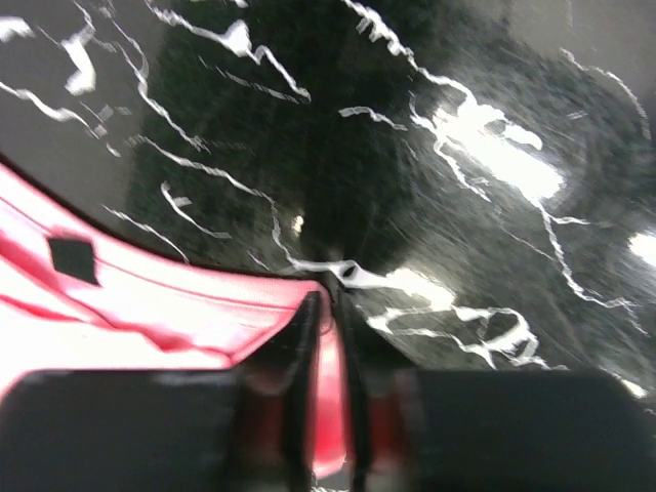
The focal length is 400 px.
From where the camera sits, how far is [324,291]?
0.153m

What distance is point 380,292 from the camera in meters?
0.151

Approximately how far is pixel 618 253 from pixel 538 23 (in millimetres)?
80

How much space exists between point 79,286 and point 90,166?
2.03 inches

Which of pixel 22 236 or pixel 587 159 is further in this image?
pixel 22 236

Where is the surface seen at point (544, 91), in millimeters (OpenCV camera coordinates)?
(59, -44, 111)

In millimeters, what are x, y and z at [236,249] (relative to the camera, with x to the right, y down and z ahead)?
(-35, 0, 147)

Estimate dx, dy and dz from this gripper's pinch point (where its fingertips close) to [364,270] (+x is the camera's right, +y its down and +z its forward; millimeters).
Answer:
(14, -12, -3)

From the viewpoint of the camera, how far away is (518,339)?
0.513 feet

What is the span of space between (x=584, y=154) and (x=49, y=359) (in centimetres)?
22.2

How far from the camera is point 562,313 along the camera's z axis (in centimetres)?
14.8

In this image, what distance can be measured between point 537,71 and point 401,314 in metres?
0.092

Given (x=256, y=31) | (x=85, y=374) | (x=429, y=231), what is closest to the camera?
(x=85, y=374)

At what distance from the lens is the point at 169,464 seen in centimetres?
3.0

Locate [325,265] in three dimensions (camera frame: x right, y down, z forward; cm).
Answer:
(-0.2, 0.6, 14.7)

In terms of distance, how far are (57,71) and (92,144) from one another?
23 millimetres

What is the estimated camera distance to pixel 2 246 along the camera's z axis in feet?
0.493

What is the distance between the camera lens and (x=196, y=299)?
0.157 metres

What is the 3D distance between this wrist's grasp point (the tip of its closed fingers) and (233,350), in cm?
4.9

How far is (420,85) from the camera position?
0.113m

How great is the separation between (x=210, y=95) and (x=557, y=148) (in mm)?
105

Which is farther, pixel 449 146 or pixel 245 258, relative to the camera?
pixel 245 258

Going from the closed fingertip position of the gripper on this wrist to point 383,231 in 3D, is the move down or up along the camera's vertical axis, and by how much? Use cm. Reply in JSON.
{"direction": "up", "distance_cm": 2.6}

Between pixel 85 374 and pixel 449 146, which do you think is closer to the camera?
pixel 85 374

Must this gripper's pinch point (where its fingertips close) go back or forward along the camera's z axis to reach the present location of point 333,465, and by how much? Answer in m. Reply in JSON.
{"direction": "forward", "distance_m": 0.043}

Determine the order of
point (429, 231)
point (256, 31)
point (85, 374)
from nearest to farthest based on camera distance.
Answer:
point (85, 374)
point (256, 31)
point (429, 231)

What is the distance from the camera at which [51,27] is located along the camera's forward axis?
0.115m
